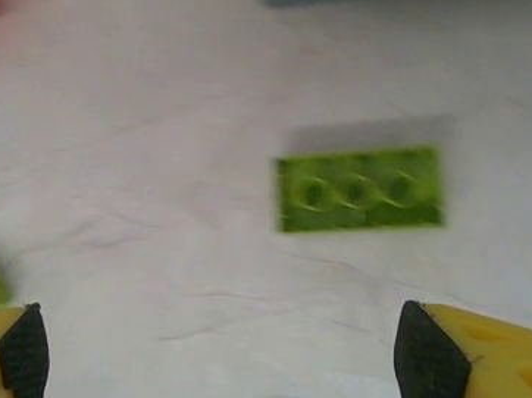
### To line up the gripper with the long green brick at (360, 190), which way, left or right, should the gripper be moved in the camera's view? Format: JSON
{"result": "right"}

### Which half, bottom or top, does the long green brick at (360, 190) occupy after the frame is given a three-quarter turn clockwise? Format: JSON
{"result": "top"}

